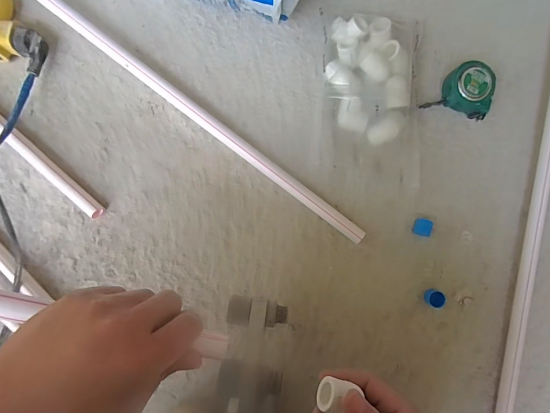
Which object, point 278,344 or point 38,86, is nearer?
point 278,344

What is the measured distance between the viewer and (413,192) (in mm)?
476

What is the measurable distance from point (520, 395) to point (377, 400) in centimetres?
30.0

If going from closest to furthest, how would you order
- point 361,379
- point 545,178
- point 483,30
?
point 361,379 → point 545,178 → point 483,30

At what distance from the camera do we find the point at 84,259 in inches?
19.67

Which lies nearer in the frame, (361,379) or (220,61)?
(361,379)

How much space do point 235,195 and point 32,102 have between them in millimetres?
303

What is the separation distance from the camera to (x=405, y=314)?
46.4 centimetres

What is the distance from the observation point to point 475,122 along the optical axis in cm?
48.4

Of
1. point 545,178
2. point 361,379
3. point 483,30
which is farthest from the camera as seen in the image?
point 483,30

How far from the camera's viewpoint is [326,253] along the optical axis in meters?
0.480

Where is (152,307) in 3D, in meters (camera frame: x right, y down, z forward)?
(-0.087, 0.073, 0.258)

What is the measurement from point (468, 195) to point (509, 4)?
29.7 cm

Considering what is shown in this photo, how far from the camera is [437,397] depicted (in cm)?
45.4

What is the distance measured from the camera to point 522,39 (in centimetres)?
50.7

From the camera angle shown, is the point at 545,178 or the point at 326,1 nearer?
the point at 545,178

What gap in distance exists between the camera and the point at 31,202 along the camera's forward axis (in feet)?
1.679

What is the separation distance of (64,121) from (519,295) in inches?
26.15

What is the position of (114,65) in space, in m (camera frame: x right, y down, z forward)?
(-0.221, -0.195, 0.525)

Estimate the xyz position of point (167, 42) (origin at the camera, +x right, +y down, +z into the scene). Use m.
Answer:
(-0.149, -0.232, 0.528)

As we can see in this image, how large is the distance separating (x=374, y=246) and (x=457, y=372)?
20.8 centimetres

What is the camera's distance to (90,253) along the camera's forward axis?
19.66 inches

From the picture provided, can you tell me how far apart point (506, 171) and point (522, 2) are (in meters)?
0.260
